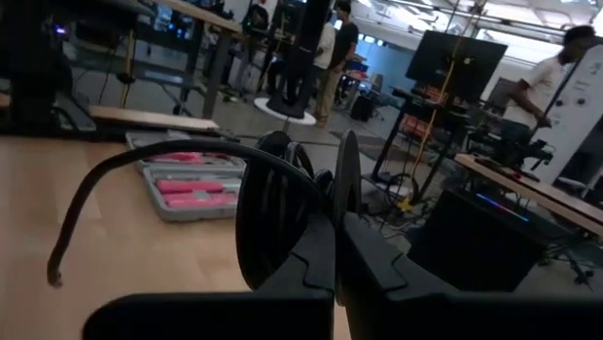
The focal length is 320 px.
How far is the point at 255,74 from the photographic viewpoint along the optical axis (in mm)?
4674

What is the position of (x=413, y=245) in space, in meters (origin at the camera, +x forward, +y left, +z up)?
(2.062, -0.740, -0.499)

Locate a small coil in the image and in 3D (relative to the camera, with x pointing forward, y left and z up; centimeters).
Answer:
(269, 215), at (11.7, 1.2, -1.7)

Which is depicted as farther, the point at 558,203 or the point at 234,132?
the point at 234,132

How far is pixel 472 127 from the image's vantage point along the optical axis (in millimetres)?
2367

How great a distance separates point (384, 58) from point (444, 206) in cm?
408.0

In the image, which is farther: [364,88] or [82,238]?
[364,88]

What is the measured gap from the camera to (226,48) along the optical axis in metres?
2.593

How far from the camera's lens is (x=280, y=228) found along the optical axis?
116mm

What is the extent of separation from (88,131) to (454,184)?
83.82 inches

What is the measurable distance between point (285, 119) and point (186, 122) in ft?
3.630

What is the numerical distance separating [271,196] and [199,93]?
119.20 inches

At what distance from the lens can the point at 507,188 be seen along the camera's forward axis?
1968mm

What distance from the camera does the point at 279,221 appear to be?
116mm

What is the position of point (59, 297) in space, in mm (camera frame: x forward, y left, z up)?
(295, 226, -119)

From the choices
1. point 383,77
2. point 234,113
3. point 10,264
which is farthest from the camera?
point 383,77

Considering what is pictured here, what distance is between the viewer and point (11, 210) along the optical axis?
0.366m

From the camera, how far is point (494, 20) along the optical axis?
475.6 centimetres
